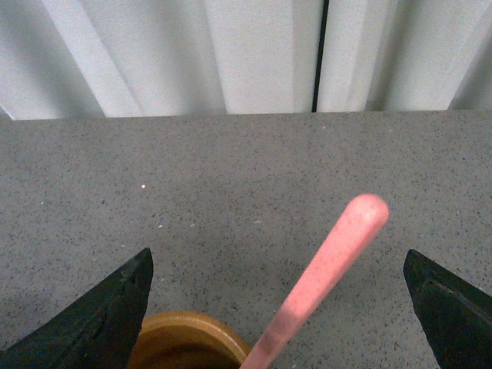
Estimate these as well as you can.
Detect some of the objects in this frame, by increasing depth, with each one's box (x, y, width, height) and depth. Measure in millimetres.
- brown cup: [127, 311, 123, 58]; 138 mm
- white curtain: [0, 0, 492, 120]; 423 mm

